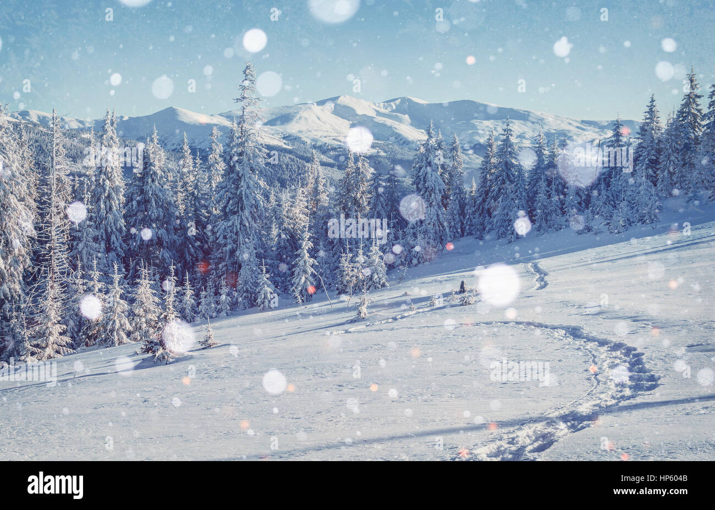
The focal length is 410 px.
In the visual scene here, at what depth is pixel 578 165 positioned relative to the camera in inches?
1794

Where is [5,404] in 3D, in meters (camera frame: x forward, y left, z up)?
(9.39, 8.13, -3.45)

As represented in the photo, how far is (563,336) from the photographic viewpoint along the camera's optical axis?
392 inches

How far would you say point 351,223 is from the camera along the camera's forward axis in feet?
128

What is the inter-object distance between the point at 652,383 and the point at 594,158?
47579 millimetres

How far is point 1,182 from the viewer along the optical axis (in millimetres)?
23062

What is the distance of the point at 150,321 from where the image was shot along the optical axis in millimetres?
22266

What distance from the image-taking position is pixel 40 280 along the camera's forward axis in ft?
89.6

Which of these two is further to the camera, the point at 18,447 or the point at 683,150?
the point at 683,150

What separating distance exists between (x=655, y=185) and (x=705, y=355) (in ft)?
142

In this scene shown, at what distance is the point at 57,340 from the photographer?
69.9ft

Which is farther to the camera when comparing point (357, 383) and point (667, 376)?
point (357, 383)

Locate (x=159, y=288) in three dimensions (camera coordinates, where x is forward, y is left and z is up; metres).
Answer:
(33.34, 16.22, -2.78)

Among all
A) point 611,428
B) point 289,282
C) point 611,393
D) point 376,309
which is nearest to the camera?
point 611,428

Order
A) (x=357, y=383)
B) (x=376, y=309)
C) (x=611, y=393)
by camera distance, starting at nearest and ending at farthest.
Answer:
1. (x=611, y=393)
2. (x=357, y=383)
3. (x=376, y=309)

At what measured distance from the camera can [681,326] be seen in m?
8.98

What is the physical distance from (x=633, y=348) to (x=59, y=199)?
110ft

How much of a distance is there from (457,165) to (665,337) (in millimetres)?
45155

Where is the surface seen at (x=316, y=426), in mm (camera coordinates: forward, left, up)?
(5984, 603, -2523)

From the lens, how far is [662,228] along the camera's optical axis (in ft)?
89.4

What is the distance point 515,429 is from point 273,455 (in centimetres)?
308

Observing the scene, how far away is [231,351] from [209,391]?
394cm

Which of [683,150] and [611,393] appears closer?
[611,393]
